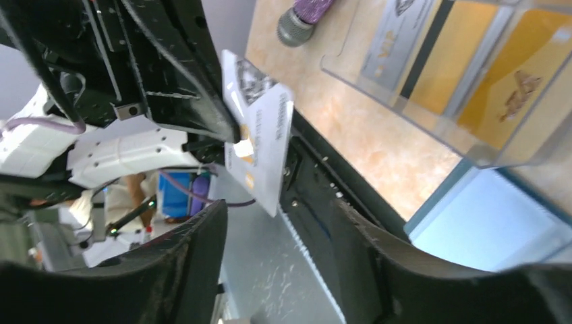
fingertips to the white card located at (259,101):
5.2 cm.
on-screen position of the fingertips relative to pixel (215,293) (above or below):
Above.
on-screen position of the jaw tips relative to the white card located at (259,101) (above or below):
Below.
